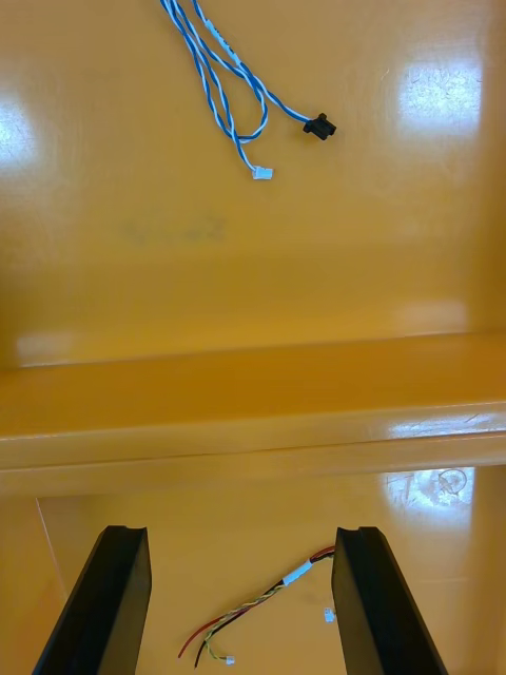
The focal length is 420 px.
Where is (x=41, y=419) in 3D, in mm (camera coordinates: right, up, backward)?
(-87, -35, -177)

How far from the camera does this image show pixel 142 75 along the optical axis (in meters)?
0.180

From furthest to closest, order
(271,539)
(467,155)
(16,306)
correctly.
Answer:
(271,539)
(16,306)
(467,155)

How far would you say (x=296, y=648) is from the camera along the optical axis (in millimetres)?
299

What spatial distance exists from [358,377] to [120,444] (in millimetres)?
107

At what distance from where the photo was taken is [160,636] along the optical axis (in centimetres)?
29.5

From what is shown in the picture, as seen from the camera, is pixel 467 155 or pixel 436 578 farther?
pixel 436 578

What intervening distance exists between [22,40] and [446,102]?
0.613ft

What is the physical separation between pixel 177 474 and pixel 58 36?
19.2cm

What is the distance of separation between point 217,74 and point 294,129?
41mm

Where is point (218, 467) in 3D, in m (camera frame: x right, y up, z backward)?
(-0.010, -0.054, -0.172)

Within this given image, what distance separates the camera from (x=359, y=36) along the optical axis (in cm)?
17.6

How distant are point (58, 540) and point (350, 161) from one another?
0.929ft

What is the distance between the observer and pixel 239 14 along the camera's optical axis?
6.80 inches

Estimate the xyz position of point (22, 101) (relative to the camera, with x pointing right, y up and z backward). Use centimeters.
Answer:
(-9.9, 10.5, -18.4)

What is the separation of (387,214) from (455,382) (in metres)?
0.085

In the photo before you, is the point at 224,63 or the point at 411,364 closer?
the point at 224,63

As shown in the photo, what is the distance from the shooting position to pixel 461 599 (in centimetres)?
28.7

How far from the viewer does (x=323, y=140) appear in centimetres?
18.9

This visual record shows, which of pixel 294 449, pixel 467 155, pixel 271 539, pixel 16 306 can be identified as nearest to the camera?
pixel 294 449

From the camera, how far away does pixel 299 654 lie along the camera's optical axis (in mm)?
302

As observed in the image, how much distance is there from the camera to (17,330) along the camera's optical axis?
0.219 metres

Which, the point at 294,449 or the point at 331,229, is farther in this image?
the point at 331,229
